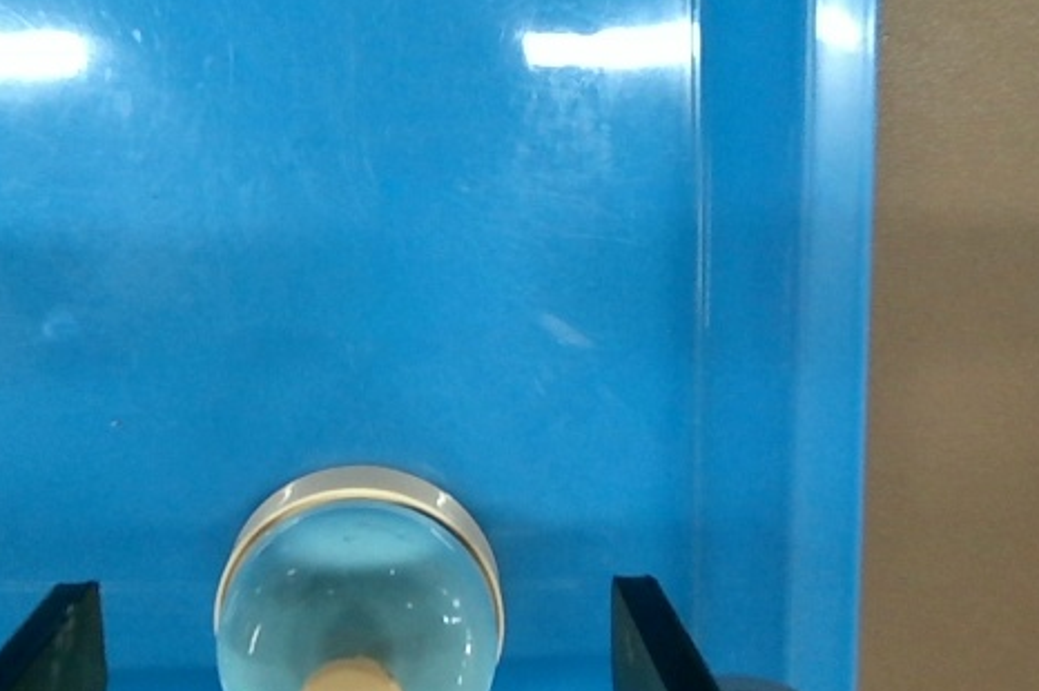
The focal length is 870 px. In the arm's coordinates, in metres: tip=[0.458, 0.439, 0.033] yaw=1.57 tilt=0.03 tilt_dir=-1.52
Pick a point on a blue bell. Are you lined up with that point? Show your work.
Blue bell: at (357, 627)
Where the gripper would land: (359, 578)
Gap right in the image ~ 0.000 m
Gap up in the image ~ -0.008 m
Image right, in the arm's axes = (cos(yaw), sin(yaw)) = (cos(1.57), sin(1.57)) = (0.001, 1.000)
Image up, in the arm's axes = (-sin(yaw), cos(yaw)) = (-1.000, 0.001)
Move = gap right * image right + gap up * image up = 0.000 * (0.001, 1.000) + (-0.008) * (-1.000, 0.001) = (0.008, 0.000) m
Goal = tip + move = (0.458, 0.439) + (0.008, 0.000) = (0.466, 0.439) m
Distance to move = sqrt(0.008**2 + 0.000**2) = 0.008 m
Lined up (within 0.02 m)? 0.008 < 0.02, so yes
